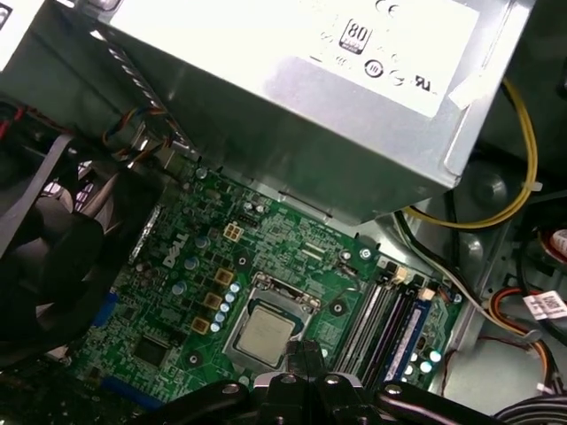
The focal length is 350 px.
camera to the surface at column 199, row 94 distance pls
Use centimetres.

~14.2 centimetres

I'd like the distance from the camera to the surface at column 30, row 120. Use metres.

~0.118 metres

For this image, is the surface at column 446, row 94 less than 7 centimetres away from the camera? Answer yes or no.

no

